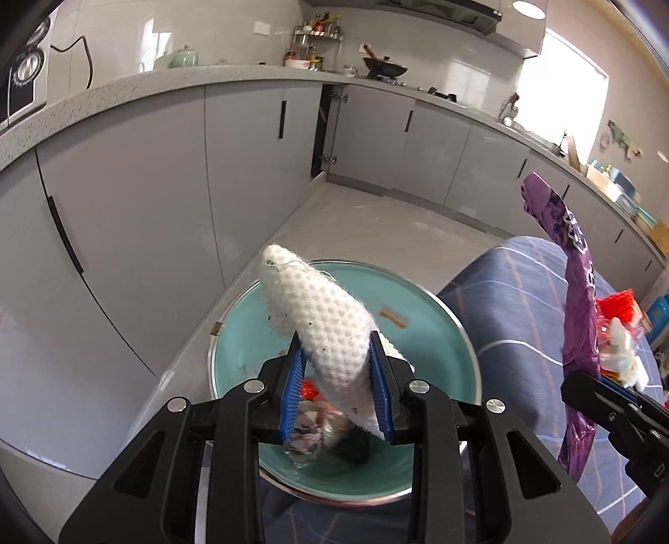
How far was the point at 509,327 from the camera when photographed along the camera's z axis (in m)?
0.20

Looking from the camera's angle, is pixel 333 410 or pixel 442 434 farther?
pixel 333 410

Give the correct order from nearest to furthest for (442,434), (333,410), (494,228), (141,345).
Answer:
(442,434) → (333,410) → (141,345) → (494,228)

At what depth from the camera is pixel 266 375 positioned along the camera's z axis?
3.42 inches

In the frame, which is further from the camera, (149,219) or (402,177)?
(402,177)

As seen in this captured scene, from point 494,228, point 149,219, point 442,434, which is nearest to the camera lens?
point 442,434

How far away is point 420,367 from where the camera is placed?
264mm

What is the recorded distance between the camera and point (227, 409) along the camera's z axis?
0.06 meters

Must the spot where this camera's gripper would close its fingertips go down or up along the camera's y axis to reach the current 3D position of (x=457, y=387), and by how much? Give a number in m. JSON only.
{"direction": "down", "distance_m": 0.065}

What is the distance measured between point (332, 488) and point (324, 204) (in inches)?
59.78

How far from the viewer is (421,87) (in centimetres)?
155.4

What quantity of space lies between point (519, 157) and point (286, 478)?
186.8 centimetres

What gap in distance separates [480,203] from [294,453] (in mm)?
1798

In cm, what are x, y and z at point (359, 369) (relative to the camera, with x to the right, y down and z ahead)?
(1.0, 3.8, 10.0)

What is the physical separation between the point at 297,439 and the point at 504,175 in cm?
180.4

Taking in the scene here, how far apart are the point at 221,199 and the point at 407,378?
721 millimetres

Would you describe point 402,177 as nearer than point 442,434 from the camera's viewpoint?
No

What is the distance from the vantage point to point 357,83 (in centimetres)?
126.2

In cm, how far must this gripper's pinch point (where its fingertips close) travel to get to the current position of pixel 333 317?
3.3

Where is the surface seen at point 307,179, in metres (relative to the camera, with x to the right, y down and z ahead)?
(-0.152, -0.518, 1.324)

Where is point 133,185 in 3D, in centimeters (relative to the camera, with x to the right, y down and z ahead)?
(-37.2, -16.6, 34.7)

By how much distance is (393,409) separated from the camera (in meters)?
0.07

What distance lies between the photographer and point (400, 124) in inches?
54.08

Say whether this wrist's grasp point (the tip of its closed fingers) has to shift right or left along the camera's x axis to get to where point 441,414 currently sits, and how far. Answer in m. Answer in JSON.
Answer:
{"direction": "right", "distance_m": 0.031}

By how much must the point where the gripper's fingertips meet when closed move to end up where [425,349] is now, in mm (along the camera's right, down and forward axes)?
(96, 44, 126)

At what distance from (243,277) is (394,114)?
128.7cm

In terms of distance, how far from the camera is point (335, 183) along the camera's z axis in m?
1.77
